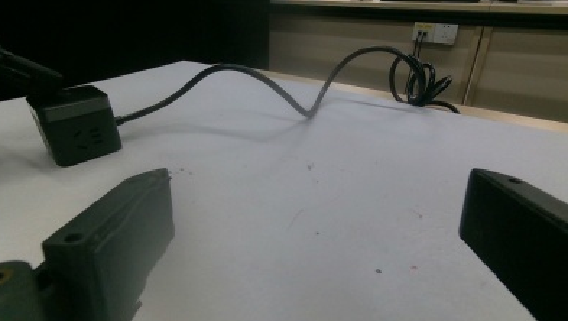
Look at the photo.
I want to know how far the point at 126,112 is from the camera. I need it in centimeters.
The depth is 41.8 centimeters.

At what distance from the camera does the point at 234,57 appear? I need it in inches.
The depth is 51.6 inches.

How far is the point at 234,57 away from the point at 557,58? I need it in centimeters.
Straight line: 124.1 centimeters.

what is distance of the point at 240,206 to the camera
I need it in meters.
The depth is 0.238 meters.

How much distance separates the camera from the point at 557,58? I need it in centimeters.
116.2 centimeters or so.

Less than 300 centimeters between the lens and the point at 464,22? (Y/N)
Y.

